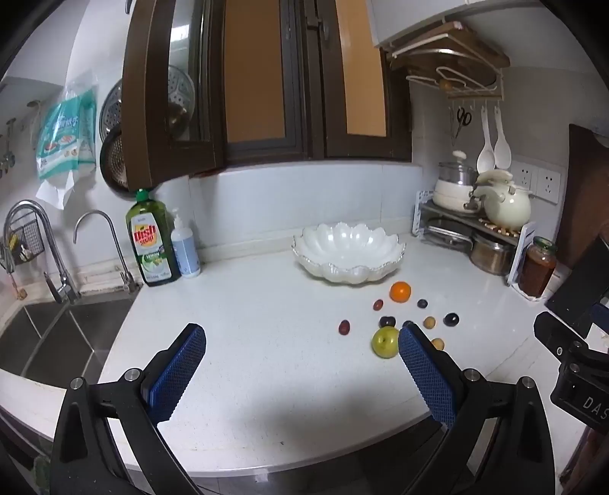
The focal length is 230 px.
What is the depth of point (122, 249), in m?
0.581
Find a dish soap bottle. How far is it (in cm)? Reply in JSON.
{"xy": [147, 217], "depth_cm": 47.2}
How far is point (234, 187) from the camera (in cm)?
60.9
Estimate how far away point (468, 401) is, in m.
0.049
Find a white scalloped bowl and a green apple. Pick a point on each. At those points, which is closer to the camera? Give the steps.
White scalloped bowl: at (341, 253), depth ≈ 65.6 cm
Green apple: at (385, 337), depth ≈ 31.5 cm
Comparison: 31.5 < 65.6
Closer: green apple
